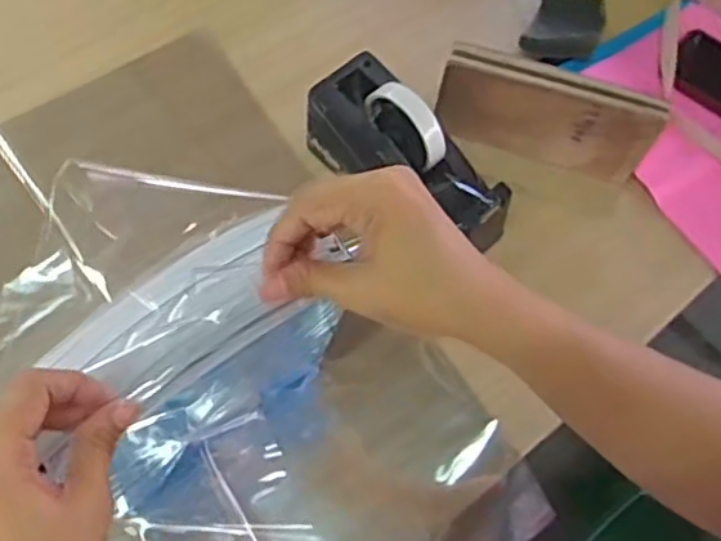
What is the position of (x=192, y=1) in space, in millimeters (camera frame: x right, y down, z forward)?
(-192, -306, 846)

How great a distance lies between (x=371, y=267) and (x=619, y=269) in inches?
20.06

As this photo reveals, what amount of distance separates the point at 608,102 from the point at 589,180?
0.105 meters

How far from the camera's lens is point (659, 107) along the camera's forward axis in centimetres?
68.6

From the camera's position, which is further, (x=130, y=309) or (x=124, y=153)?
(x=124, y=153)

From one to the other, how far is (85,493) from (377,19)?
0.681 meters

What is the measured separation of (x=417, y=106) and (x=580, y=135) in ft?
0.597

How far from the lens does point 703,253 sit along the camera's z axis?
31.18 inches

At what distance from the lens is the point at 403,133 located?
0.662m

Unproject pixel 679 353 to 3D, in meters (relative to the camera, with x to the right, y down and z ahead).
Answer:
(0.582, 0.152, 1.408)

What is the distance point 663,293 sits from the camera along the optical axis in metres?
0.769

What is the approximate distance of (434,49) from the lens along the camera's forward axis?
83.2cm

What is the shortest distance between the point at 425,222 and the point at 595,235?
1.609 ft

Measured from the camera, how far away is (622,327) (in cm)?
78.5

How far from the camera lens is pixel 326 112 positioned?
0.685 m

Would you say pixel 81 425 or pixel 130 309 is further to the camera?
pixel 130 309

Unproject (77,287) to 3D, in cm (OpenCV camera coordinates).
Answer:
(-26.1, 1.6, 68.0)

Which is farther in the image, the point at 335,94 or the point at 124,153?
the point at 124,153

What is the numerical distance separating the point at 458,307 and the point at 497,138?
451 millimetres

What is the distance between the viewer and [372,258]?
0.343m

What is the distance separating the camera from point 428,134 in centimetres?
65.6

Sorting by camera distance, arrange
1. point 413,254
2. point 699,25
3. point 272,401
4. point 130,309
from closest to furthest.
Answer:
point 413,254, point 130,309, point 272,401, point 699,25

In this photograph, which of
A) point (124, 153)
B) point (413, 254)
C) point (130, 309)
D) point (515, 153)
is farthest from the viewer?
point (124, 153)
